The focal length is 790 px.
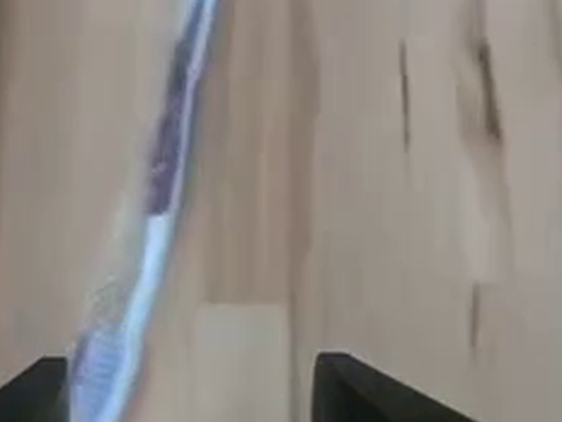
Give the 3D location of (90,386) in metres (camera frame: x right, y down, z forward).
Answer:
(-0.049, 0.045, 0.196)

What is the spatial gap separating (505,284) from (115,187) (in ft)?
0.344

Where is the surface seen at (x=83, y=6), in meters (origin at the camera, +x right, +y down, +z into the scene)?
(-0.060, -0.062, 0.233)

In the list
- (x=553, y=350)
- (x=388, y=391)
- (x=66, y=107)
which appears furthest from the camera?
(x=66, y=107)

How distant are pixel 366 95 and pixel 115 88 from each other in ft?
0.232

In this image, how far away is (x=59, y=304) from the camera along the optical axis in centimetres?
21.1

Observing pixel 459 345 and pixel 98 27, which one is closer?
pixel 459 345

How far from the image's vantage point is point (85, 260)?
213mm

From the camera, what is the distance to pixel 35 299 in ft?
0.693

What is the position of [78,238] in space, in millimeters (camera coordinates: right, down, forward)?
(-57, 8, 215)

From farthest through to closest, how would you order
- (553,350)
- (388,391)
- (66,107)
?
(66,107)
(553,350)
(388,391)

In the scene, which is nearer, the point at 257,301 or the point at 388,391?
the point at 388,391

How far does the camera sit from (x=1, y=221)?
0.217 metres

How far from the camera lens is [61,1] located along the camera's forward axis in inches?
9.19

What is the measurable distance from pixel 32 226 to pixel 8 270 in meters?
0.014

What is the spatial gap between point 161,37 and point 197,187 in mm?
47

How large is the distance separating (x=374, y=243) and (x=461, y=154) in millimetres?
33

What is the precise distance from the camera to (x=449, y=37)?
0.737 feet

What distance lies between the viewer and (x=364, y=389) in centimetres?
9.4

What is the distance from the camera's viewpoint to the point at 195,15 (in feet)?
0.715

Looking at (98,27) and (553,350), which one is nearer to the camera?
(553,350)

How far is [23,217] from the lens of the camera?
21.7cm

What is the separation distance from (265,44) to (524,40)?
0.068 m
